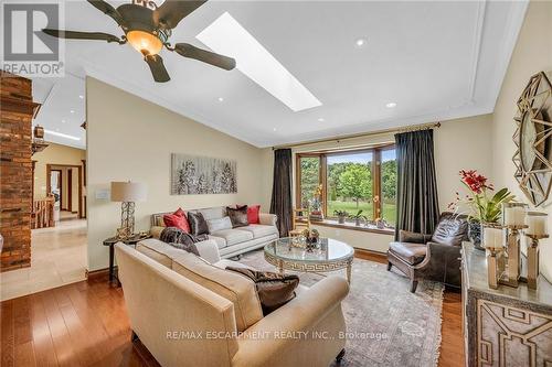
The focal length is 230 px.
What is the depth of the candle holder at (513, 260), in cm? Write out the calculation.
Edges: (516, 226), (508, 286)
Actual size ~ 34.5 cm
Apparent size = sqrt((516 - 508)**2 + (286 - 226)**2) = 61 px
Depth = focal length * actual size / apparent size = 230 * 34.5 / 61 = 130.1 cm
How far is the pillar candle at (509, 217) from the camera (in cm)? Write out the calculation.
Edges: (508, 206), (509, 226)
Actual size ~ 11.4 cm
Apparent size = sqrt((509 - 508)**2 + (226 - 206)**2) = 20 px
Depth = focal length * actual size / apparent size = 230 * 11.4 / 20 = 131.1 cm
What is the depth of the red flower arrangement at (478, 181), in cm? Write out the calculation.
Edges: (459, 171), (493, 189)
Actual size ~ 35.4 cm
Apparent size = sqrt((493 - 459)**2 + (189 - 171)**2) = 38 px
Depth = focal length * actual size / apparent size = 230 * 35.4 / 38 = 214.3 cm
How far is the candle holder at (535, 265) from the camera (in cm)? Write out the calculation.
Edges: (537, 235), (536, 289)
Actual size ~ 29.9 cm
Apparent size = sqrt((537 - 536)**2 + (289 - 235)**2) = 54 px
Depth = focal length * actual size / apparent size = 230 * 29.9 / 54 = 127.4 cm
